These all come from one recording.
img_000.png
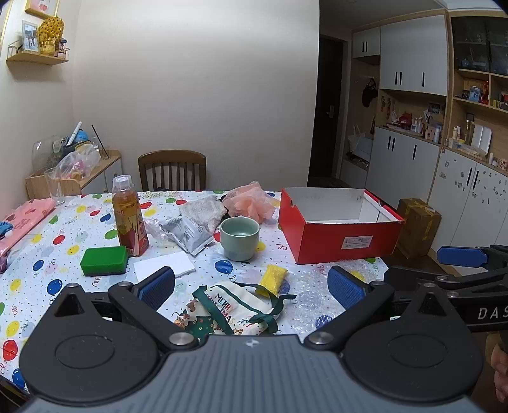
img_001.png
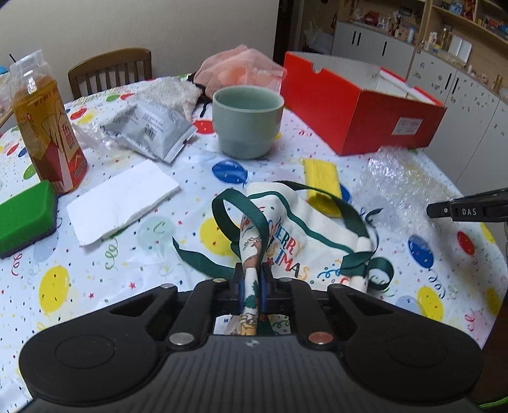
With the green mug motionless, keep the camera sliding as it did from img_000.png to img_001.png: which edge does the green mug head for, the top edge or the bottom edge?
the top edge
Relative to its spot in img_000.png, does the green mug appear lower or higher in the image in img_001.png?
higher
